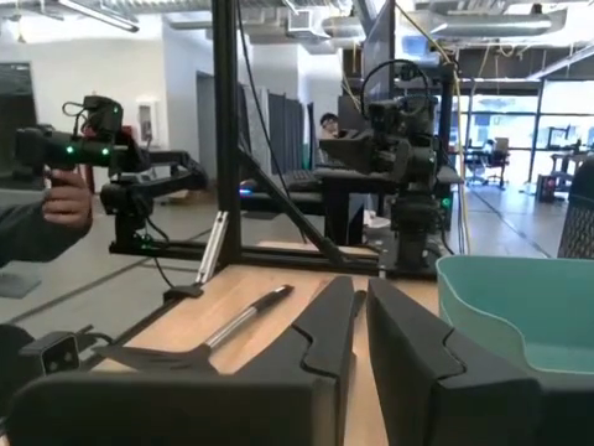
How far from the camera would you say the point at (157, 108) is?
About 17.7 feet

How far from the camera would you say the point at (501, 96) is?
About 15.7 feet

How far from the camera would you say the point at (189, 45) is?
About 18.1 feet

